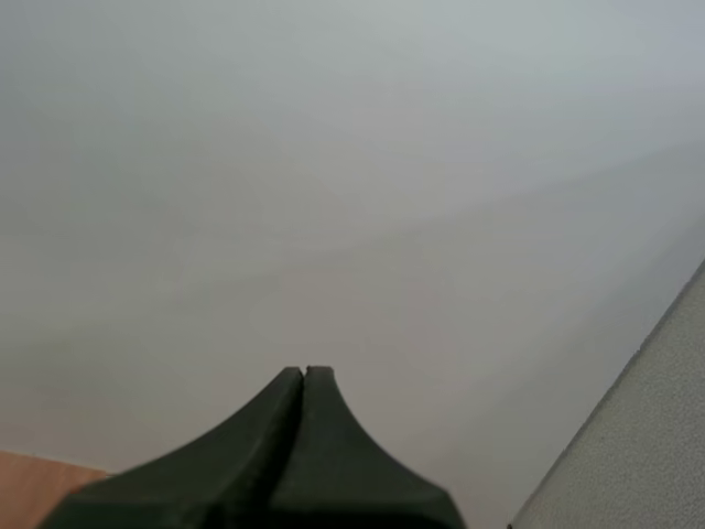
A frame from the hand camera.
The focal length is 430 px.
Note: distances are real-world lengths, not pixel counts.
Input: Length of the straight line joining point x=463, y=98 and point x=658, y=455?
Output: 0.412 m.
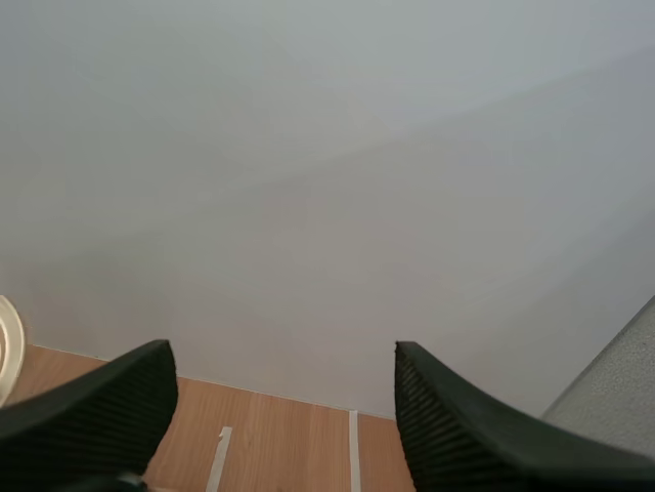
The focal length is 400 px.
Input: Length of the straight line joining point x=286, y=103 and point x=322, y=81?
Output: 0.035 m.
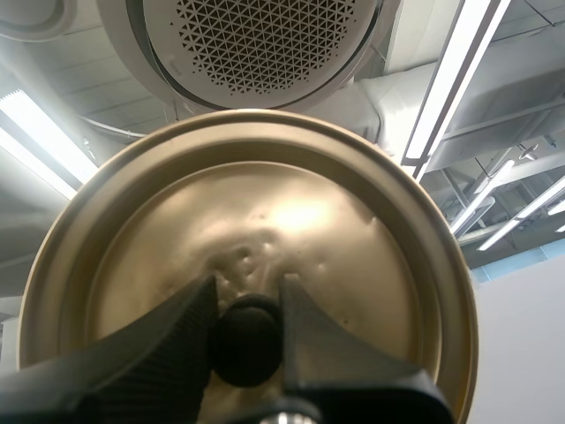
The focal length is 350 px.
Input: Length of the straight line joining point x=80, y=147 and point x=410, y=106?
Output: 1.764 m.
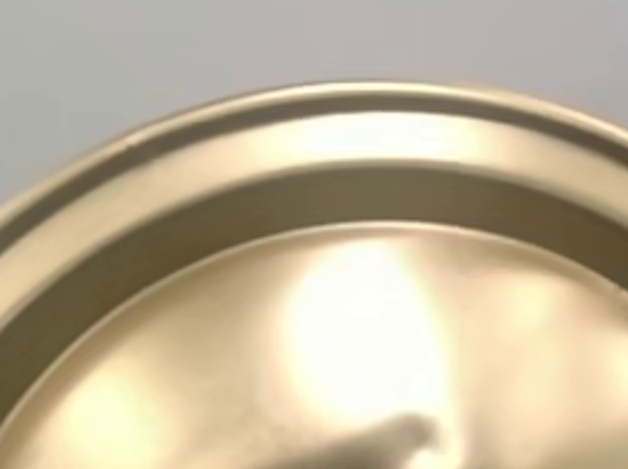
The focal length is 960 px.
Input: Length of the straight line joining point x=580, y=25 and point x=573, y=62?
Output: 0.014 m.
